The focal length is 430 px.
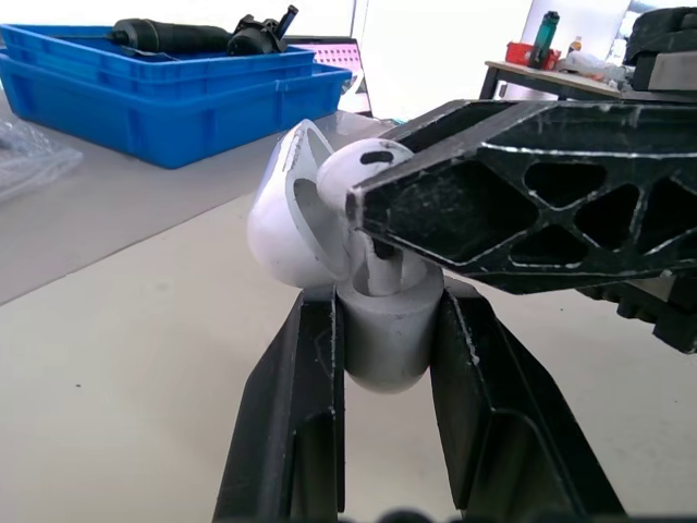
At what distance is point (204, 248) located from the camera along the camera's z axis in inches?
10.57

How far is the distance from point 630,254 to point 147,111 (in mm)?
360

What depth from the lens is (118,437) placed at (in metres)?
0.152

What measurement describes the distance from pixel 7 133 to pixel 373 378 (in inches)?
13.45

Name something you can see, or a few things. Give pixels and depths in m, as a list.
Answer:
- lid (279, 214): 0.067 m
- earbud case (376, 354): 0.078 m

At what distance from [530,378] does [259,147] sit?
0.432 m

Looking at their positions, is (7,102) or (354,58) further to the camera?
(354,58)

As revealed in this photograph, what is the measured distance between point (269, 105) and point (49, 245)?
0.934 feet

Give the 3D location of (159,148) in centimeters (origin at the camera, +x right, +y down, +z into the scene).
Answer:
(-16.0, -9.5, 35.7)

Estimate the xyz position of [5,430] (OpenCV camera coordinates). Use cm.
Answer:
(-12.0, 5.9, 14.7)

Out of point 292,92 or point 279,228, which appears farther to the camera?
point 292,92

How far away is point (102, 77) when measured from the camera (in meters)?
0.353

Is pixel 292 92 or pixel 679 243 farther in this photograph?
pixel 292 92

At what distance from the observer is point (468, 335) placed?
0.068 metres

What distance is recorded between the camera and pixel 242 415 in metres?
0.062

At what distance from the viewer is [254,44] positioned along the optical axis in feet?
1.583

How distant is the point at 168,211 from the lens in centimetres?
30.4

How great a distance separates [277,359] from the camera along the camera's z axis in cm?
6.6
